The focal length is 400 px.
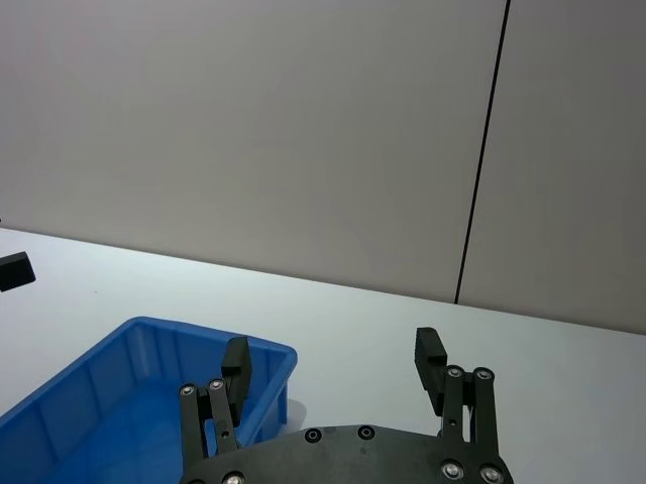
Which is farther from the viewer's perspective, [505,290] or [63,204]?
[63,204]

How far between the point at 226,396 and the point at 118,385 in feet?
0.98

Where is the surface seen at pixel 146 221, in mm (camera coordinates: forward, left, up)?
(682, 301, 37)

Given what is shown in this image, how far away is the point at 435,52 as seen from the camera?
18.04 inches

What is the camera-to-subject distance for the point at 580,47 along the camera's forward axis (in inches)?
16.26

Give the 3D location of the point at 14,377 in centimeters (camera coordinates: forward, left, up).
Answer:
(41.5, 32.3, -14.3)

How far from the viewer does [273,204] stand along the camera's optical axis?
59.8cm

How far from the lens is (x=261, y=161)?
577mm

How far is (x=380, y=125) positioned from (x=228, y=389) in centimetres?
43.2

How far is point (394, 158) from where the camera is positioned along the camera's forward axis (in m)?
0.52

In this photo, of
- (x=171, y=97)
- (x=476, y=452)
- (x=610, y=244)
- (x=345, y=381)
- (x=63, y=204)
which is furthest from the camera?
(x=63, y=204)

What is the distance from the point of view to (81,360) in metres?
0.33

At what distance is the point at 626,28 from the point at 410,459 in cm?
49.2

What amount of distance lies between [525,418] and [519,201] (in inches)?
9.95

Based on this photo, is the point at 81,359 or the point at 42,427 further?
the point at 81,359

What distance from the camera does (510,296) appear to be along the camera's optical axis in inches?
21.24

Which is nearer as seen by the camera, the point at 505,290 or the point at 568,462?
the point at 568,462

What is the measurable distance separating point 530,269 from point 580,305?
0.08 meters

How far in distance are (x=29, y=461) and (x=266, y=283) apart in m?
0.35

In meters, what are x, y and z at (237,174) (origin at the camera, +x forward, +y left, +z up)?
(0.597, 0.126, 0.102)

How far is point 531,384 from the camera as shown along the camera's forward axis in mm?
418

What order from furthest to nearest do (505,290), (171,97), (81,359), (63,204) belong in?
(63,204), (171,97), (505,290), (81,359)

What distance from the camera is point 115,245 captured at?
0.72 m
